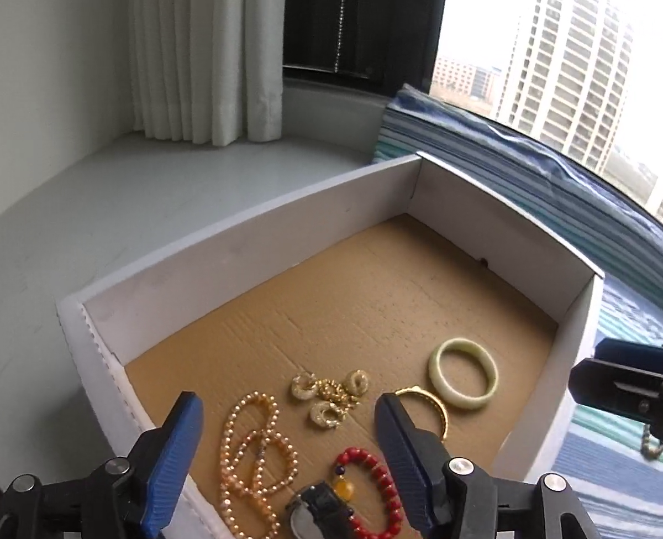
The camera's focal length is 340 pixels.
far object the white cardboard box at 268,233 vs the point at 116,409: the white cardboard box at 268,233
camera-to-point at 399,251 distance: 17.3 inches
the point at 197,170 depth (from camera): 22.0 inches
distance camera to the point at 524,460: 6.8 inches
